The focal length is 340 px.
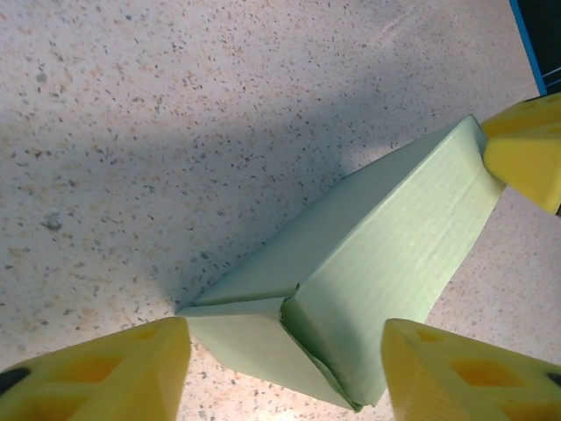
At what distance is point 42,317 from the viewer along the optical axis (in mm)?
144

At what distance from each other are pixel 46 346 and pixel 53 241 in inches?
1.76

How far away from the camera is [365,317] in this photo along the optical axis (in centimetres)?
10.5

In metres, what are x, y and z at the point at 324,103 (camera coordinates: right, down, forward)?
(0.034, -0.083, 0.265)

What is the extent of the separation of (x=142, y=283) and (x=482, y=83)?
457 mm

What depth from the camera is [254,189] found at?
0.21 meters

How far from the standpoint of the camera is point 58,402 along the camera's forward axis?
0.191ft

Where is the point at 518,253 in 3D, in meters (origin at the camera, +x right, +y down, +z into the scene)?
(0.264, 0.049, 0.375)

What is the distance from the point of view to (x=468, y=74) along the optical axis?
411 millimetres

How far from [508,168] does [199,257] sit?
16.0 cm

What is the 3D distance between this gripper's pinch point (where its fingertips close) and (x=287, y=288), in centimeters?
1.3

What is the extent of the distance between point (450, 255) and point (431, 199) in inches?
0.94

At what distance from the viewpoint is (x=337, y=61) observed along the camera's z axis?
0.28 meters

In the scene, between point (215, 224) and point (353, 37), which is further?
point (353, 37)

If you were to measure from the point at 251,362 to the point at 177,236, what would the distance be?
3.01 inches

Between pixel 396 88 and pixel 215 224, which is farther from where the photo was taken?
pixel 396 88

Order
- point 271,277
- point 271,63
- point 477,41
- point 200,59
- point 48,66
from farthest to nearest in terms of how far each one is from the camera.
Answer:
point 477,41 > point 271,63 > point 200,59 > point 48,66 > point 271,277

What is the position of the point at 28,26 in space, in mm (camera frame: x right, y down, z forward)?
(-124, -90, 166)

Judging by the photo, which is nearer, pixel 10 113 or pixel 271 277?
pixel 271 277

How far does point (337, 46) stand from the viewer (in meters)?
0.29

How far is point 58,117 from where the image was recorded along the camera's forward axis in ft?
0.54

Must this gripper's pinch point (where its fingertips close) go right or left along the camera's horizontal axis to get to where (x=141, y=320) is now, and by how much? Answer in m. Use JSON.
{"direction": "left", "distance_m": 0.068}

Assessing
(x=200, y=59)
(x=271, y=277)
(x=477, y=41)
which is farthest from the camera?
(x=477, y=41)

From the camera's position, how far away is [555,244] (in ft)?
1.42

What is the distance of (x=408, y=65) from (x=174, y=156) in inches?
10.59

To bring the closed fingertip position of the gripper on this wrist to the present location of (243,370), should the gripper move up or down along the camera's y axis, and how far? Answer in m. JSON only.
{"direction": "down", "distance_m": 0.042}

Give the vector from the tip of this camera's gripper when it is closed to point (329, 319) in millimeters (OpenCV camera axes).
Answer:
(13, -3, 5)
